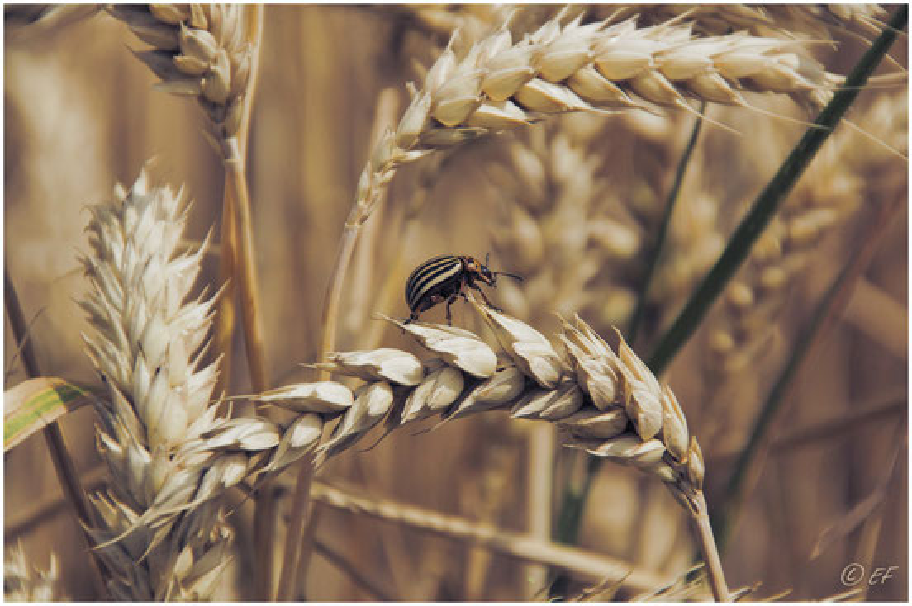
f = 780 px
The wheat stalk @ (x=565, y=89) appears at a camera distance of 5 inches.
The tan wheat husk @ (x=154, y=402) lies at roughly 4 inches from the camera.
